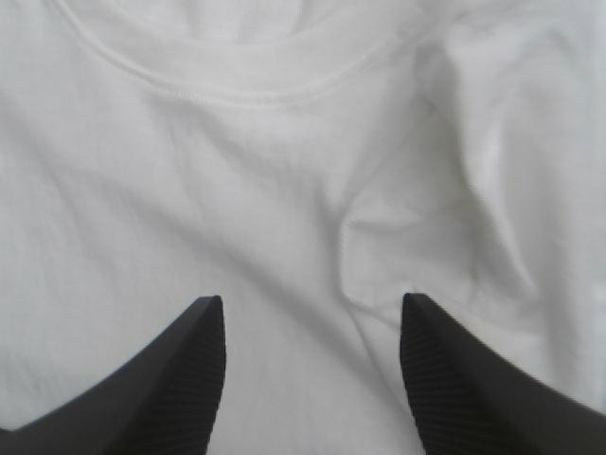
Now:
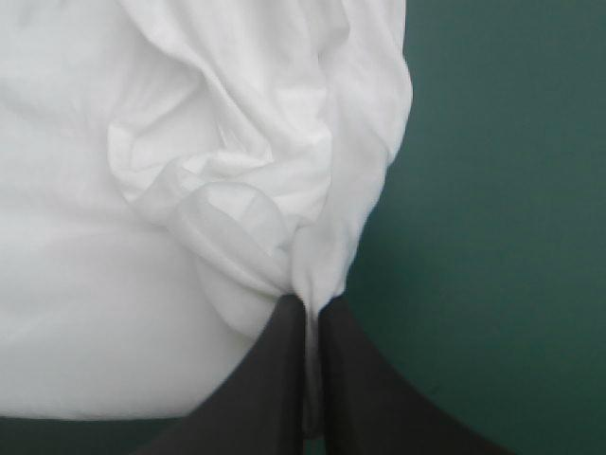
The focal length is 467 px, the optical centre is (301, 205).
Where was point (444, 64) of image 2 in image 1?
out of view
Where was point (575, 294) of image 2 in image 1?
out of view
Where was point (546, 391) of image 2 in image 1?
out of view
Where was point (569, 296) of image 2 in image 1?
out of view
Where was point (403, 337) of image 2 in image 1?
out of view
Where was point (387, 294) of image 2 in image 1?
out of view
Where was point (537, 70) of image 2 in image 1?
out of view
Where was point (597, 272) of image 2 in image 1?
out of view
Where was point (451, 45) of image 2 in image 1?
out of view
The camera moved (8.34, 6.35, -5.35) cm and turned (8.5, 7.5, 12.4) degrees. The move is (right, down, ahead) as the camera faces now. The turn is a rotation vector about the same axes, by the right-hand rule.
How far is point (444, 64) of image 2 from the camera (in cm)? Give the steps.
In image 1: out of view, so can't triangulate
Estimated depth ≈ 23.2 cm
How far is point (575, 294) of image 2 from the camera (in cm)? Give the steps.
In image 1: out of view, so can't triangulate
Estimated depth ≈ 23.0 cm
